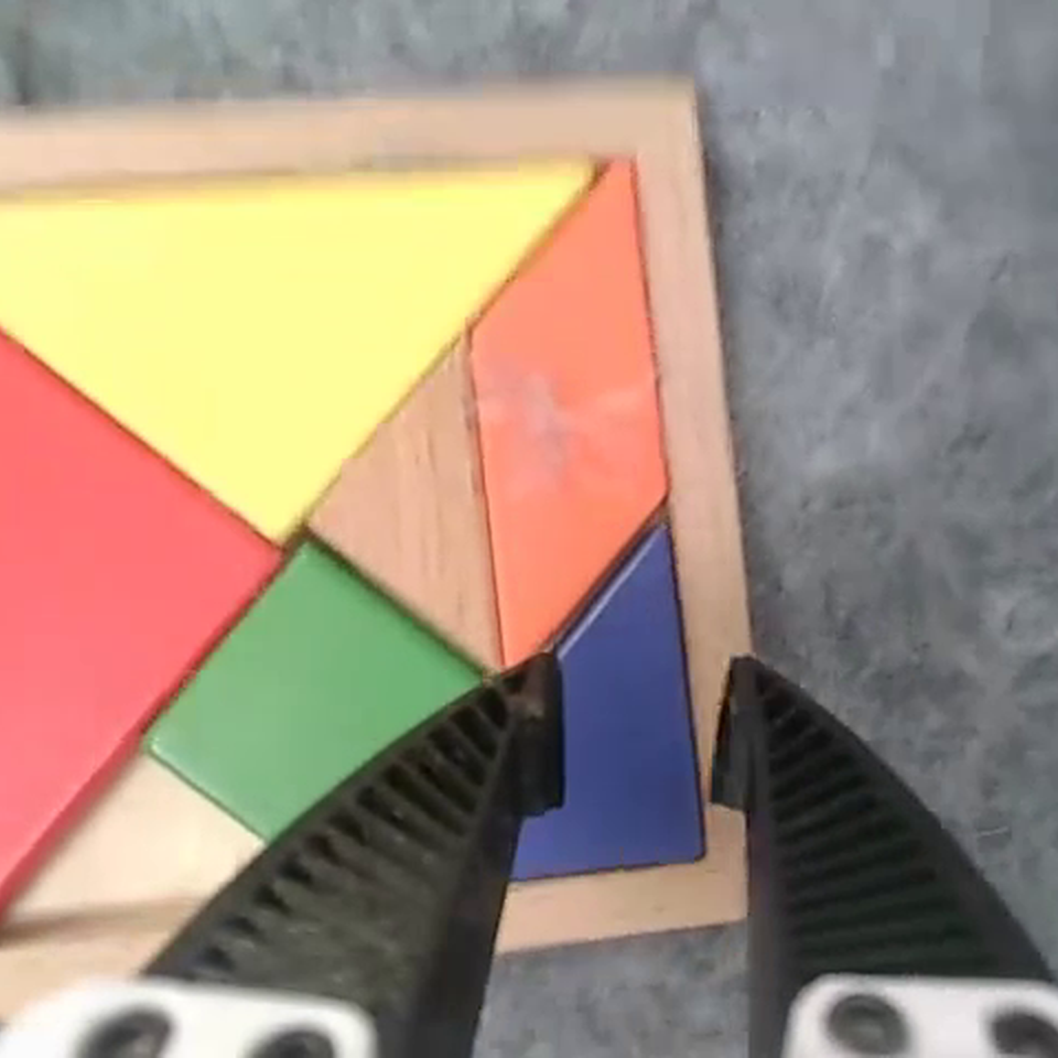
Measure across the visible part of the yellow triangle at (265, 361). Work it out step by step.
Physical size ≈ 5.2 cm
Endpoints: (255, 178), (276, 542)
Apparent size = √((276 − 255)² + (542 − 178)²) = 365 px
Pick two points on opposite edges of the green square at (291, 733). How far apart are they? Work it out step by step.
Physical size ≈ 3.6 cm
Endpoints: (228, 811), (395, 606)
Apparent size = √((395 − 228)² + (811 − 606)²) = 264 px
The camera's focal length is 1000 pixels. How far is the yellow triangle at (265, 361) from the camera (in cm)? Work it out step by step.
Depth = focal length × physical size / apparent size = 1000 × 5.2 / 365 = 14.2 cm
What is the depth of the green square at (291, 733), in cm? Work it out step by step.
Depth = focal length × physical size / apparent size = 1000 × 3.6 / 264 = 13.6 cm
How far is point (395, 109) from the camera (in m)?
0.15
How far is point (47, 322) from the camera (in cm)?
13.9
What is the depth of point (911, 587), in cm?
15.3
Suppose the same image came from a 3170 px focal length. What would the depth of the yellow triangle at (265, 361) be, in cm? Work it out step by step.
Depth = focal length × physical size / apparent size = 3170 × 5.2 / 365 = 45.2 cm
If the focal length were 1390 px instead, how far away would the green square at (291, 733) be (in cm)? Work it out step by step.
Depth = focal length × physical size / apparent size = 1390 × 3.6 / 264 = 19.0 cm
